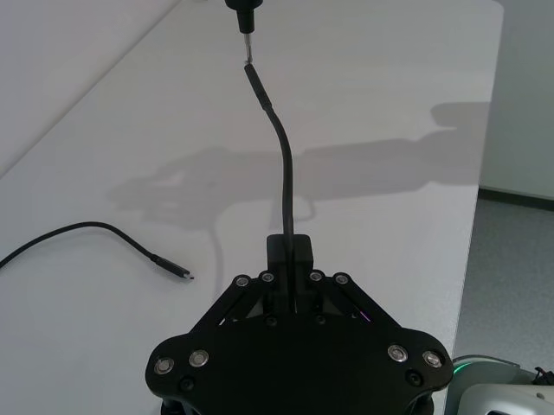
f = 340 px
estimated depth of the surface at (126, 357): 244 mm
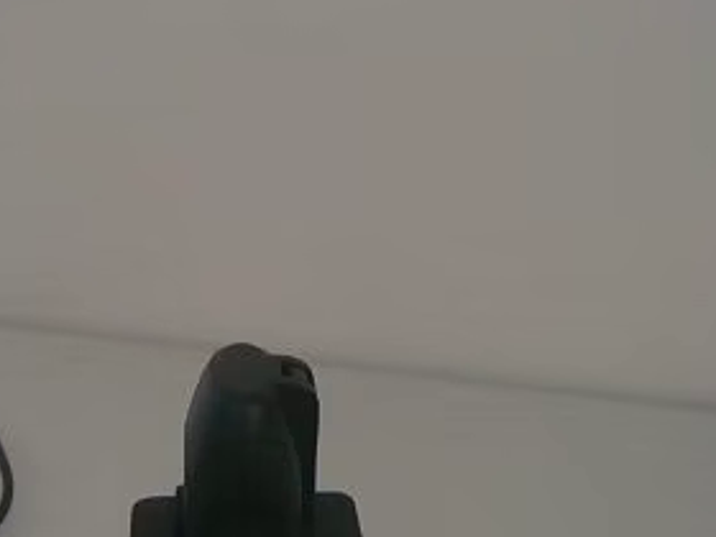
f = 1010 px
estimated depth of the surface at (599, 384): 567 mm
